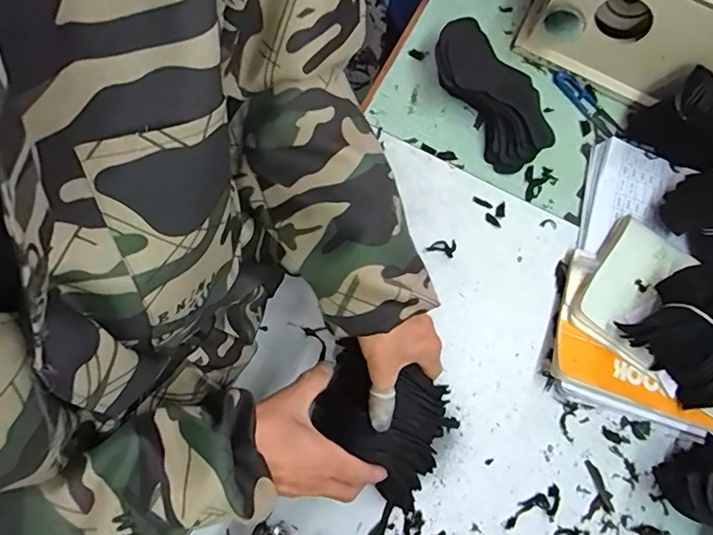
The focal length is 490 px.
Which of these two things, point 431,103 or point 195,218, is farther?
point 431,103

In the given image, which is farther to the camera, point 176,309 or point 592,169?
point 592,169

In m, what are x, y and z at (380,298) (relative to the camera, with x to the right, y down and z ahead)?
(0.019, 0.023, 0.367)

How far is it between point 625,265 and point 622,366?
0.105 m

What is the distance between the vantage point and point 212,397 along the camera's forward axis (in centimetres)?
39.9

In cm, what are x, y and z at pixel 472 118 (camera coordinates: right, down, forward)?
(14.0, -17.9, 57.9)

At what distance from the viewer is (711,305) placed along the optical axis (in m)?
0.439

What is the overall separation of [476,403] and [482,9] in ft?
1.612

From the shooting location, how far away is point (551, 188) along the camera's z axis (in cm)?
56.2

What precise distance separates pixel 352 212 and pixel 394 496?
0.272m

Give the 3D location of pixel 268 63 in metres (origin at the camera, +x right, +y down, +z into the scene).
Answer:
(-0.052, -0.121, 0.292)

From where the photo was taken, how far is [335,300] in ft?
1.230

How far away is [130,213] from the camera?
22.4cm

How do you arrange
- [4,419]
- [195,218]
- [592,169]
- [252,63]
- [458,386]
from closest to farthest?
[4,419]
[195,218]
[252,63]
[458,386]
[592,169]

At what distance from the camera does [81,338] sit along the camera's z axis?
0.731 feet

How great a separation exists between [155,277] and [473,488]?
0.379m

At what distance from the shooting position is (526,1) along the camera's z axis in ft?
2.031

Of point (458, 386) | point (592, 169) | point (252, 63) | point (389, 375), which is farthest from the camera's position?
point (592, 169)

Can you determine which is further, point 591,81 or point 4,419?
point 591,81

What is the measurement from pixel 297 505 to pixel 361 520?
0.205 feet

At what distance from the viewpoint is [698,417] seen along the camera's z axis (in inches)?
18.92

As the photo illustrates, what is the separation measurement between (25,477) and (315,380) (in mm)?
202

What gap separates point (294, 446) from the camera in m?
0.358
